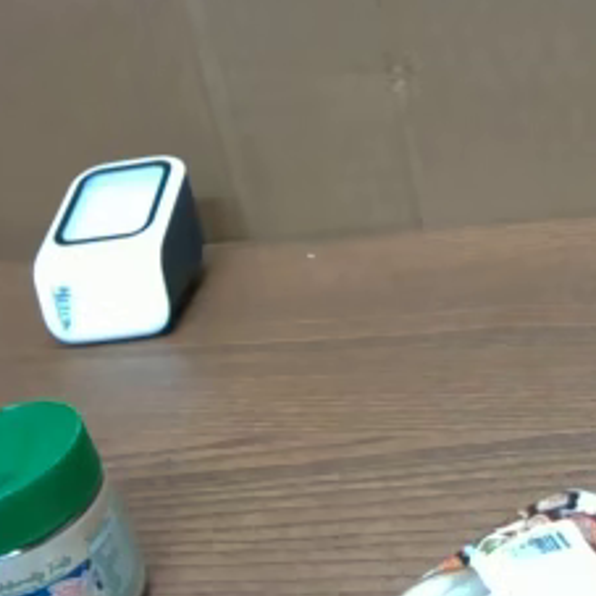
If the camera faces along -z, as in OpenGL, which would have the smaller z coordinate, the jar or the white box-shaped scanner?
Answer: the white box-shaped scanner
Should the photographer's focus distance for the white box-shaped scanner be set nearer or farther compared with that for the jar?
Answer: farther
Scanning sideways across the image, starting from which edge, right or left, would the white box-shaped scanner turn up sooner?
Answer: left
Should a planner that only sees the right half of the picture be able to grasp the white box-shaped scanner?
Answer: no
